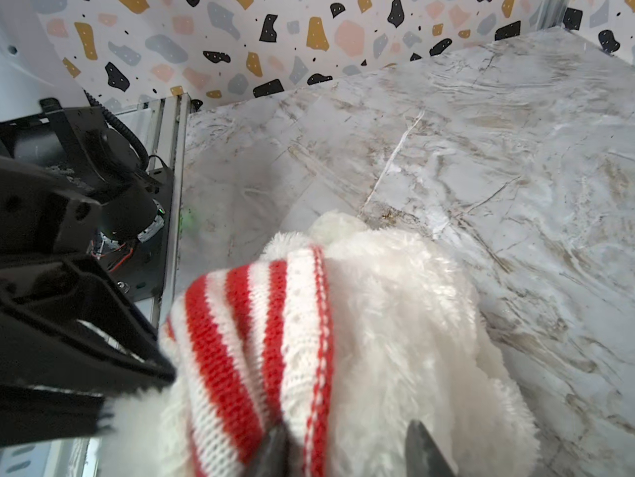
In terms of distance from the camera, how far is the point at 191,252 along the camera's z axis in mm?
392

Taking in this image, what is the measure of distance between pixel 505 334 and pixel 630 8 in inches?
23.45

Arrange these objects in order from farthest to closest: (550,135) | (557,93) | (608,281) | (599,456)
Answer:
(557,93) → (550,135) → (608,281) → (599,456)

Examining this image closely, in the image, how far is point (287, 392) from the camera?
0.095 metres

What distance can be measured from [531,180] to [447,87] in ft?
0.743

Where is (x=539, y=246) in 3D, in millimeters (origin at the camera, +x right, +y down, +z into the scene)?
(227, 8, 321)

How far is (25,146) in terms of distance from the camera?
0.301 m

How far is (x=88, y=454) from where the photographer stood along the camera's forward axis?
275 millimetres

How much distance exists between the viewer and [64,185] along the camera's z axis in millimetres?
145

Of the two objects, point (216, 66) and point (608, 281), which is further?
point (216, 66)

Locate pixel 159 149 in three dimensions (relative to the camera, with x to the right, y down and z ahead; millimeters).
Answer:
(-236, -125, 535)

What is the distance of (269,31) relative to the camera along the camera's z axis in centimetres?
59.9

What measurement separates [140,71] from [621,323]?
0.736m

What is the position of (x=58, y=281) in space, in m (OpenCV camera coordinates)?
(-0.097, 0.016, 0.134)

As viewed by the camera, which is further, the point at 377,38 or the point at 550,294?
the point at 377,38

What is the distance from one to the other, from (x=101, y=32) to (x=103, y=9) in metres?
0.032

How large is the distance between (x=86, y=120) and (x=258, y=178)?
0.190 metres

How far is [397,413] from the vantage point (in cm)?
9.7

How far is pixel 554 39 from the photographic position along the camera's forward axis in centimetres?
57.9

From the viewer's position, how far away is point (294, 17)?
1.940ft

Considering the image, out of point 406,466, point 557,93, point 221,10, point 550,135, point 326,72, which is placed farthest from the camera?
point 326,72

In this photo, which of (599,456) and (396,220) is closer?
(599,456)

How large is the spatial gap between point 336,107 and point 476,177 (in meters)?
0.253
